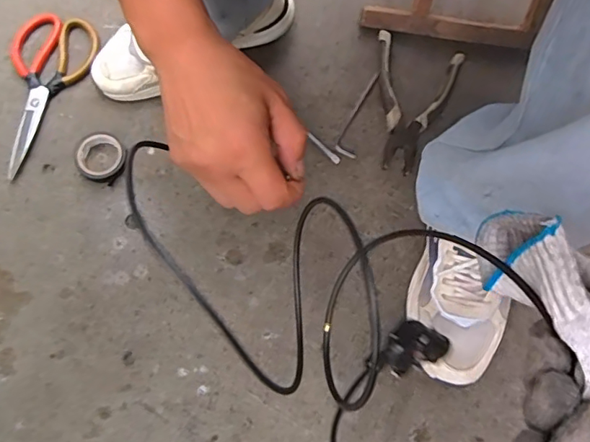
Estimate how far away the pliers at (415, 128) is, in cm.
65.8
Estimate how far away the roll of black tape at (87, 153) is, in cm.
64.1
